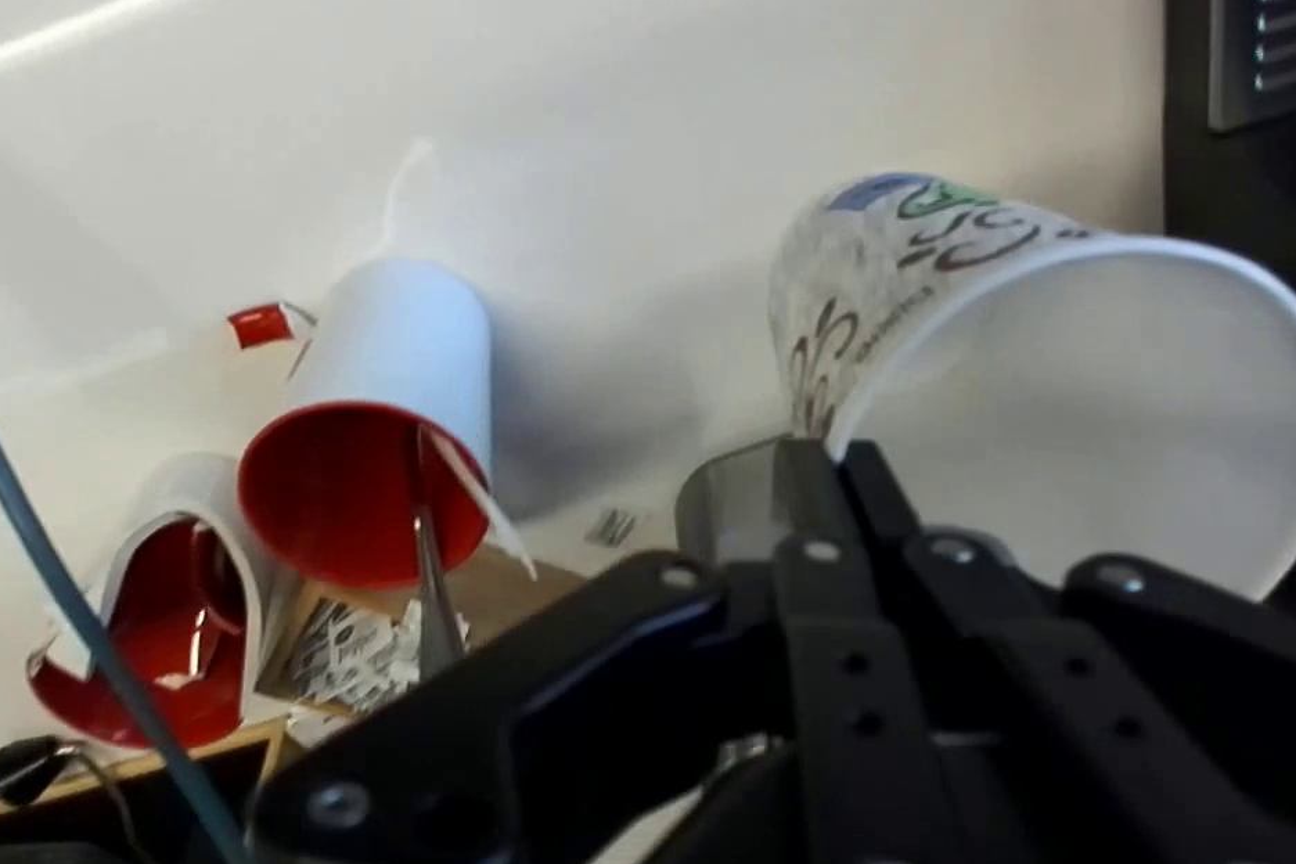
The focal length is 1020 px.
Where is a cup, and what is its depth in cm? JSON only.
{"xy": [388, 378], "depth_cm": 35.5}
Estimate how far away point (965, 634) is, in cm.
10.6
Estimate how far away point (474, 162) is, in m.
0.406
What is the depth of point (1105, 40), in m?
0.386
